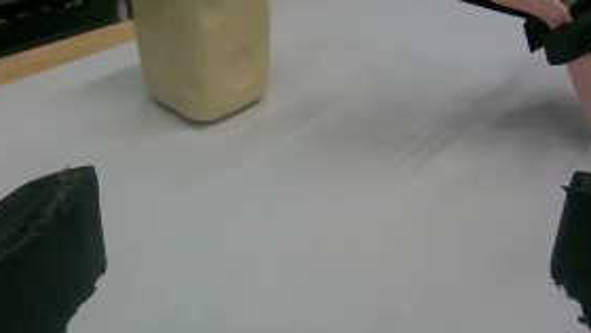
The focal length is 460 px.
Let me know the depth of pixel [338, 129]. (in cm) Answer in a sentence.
From the lens, pixel [338, 129] is about 36.0 cm away.
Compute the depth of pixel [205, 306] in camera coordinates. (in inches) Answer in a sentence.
Seen from the camera, pixel [205, 306] lies at a depth of 9.0 in.
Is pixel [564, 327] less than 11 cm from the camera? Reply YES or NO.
NO
